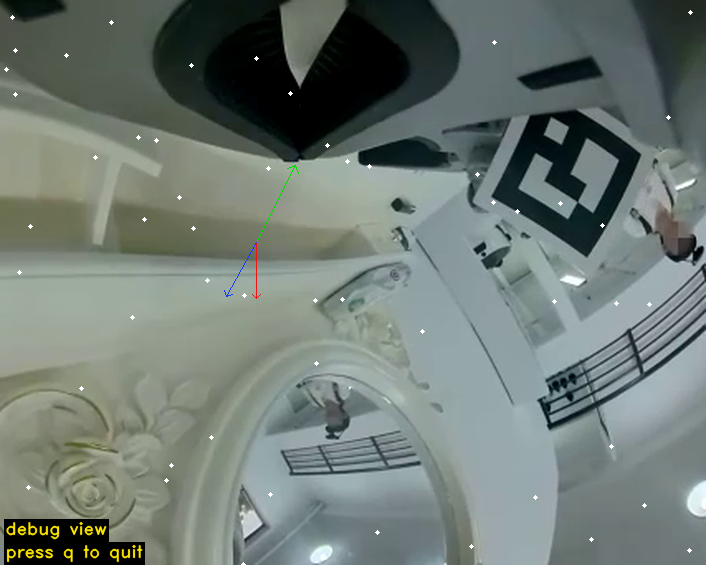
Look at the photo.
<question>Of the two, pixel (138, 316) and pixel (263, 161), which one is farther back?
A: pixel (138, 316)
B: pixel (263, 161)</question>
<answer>B</answer>
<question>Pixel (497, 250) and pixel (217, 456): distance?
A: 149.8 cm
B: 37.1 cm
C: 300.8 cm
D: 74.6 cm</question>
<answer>C</answer>
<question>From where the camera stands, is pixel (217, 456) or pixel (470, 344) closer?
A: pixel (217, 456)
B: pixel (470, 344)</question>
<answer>A</answer>
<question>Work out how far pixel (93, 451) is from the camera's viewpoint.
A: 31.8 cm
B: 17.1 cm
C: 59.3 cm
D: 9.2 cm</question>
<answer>D</answer>
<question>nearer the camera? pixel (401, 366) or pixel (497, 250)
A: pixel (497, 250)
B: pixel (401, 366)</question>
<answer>B</answer>
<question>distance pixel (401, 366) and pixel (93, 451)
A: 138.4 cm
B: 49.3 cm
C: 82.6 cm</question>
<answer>B</answer>
